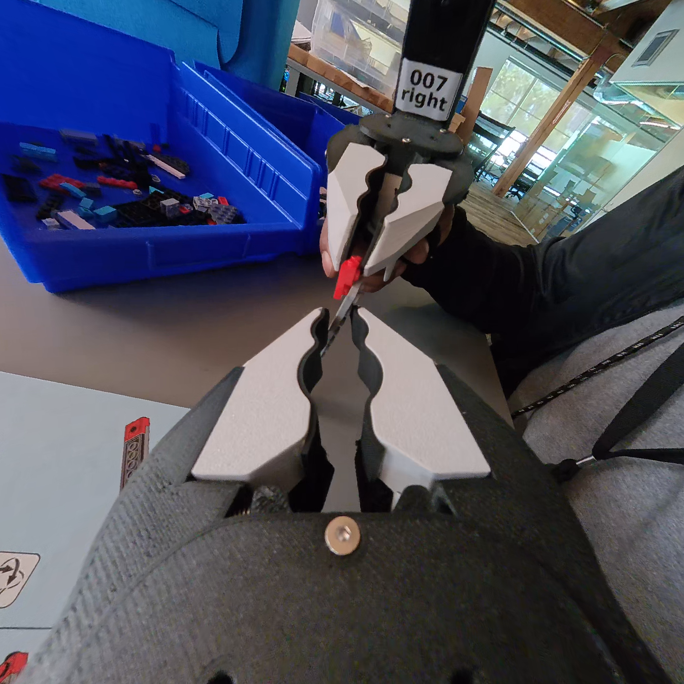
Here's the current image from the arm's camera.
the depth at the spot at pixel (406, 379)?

8.9 centimetres or so.

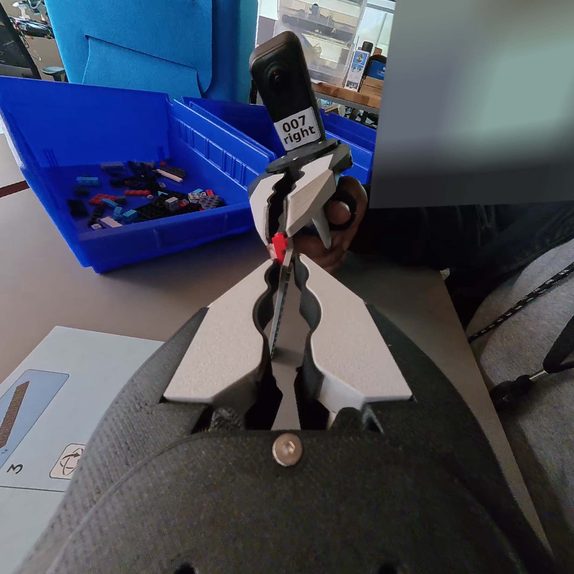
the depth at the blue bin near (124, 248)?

22.0 centimetres or so.

